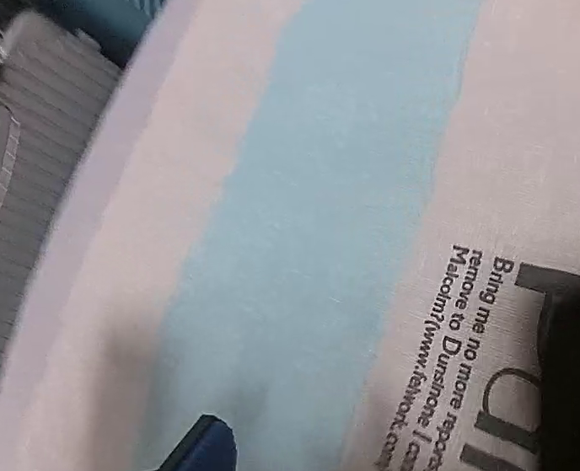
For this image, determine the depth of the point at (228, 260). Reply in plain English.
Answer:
29.9 centimeters, roughly.
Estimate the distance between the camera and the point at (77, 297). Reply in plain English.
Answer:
Around 41.7 centimeters.
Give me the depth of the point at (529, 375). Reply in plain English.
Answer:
It's 16.8 centimeters away.
